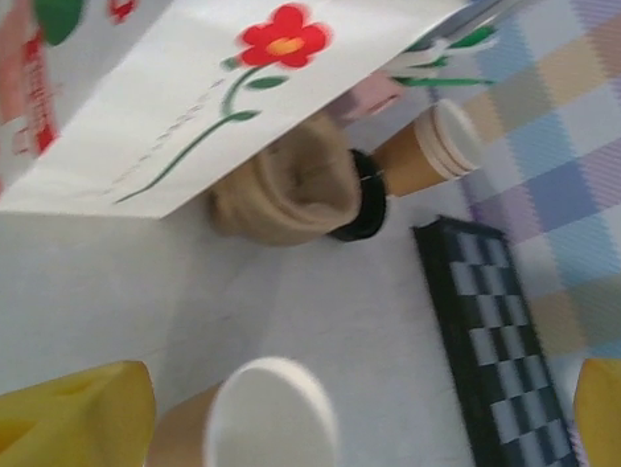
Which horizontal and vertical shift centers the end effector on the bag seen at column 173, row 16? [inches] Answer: left by 2.7, then up by 1.8
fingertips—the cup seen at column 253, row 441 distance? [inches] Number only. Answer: 11.4
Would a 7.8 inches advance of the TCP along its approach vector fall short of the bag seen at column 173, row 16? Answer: no
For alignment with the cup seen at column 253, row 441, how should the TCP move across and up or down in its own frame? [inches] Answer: left by 2.8, then down by 8.9
